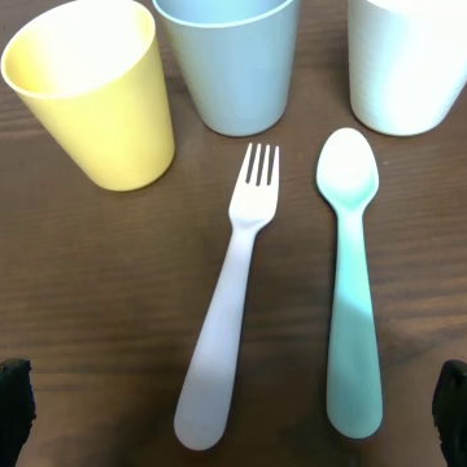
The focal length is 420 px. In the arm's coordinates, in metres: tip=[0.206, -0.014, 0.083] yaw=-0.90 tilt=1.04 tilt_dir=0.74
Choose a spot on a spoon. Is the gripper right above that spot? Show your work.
Spoon: pixel (347, 166)
Where the gripper would land: (252, 441)
Offset right in the picture ≈ 0.058 m
Offset up in the picture ≈ 0.139 m
Picture right, in the arm's axes = (cos(yaw), sin(yaw)) = (cos(-0.90), sin(-0.90)) = (0.622, -0.783)
Picture up, in the arm's axes = (-sin(yaw), cos(yaw)) = (0.783, 0.622)
Move = offset right · picture right + offset up · picture up = 0.058 · (0.622, -0.783) + 0.139 · (0.783, 0.622) = (0.145, 0.041) m
Target = tip + move = (0.206, -0.014) + (0.145, 0.041) = (0.351, 0.027) m
Length of the move = √(0.145² + 0.041²) = 0.151 m
Lined up (within 0.02 m)? 0.151 ≥ 0.02, so no
